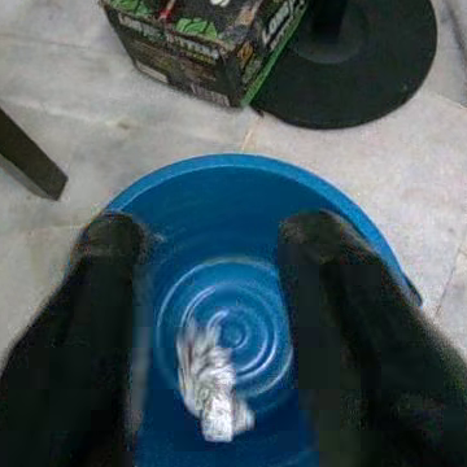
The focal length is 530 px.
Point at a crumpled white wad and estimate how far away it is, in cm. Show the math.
Pixel: (210, 391)
Edge pixels: (180, 390), (234, 369)
Apparent size = √((234 − 180)² + (390 − 369)²) = 58 px
True size ≈ 6.7 cm
Depth = focal length × true size / apparent size = 530 × 6.7 / 58 = 61.2 cm
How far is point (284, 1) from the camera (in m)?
0.626
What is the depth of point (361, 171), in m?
0.662
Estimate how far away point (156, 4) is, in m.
0.602
